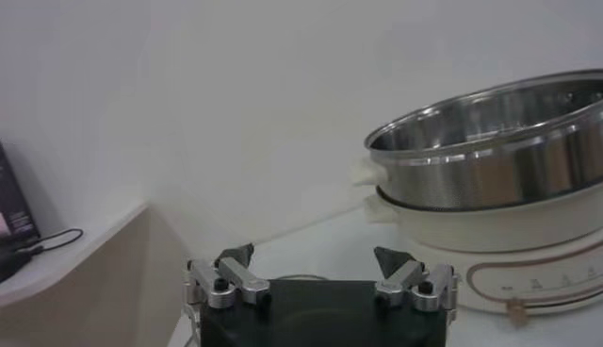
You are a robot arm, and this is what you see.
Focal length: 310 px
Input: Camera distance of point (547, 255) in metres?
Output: 0.322
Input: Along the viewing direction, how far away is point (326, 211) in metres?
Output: 0.785
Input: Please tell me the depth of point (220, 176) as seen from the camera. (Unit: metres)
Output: 0.751
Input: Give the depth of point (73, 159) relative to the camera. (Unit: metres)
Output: 0.725
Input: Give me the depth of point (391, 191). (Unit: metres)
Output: 0.413
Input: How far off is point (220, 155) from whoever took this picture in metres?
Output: 0.738
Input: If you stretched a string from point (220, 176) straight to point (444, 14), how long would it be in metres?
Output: 0.631
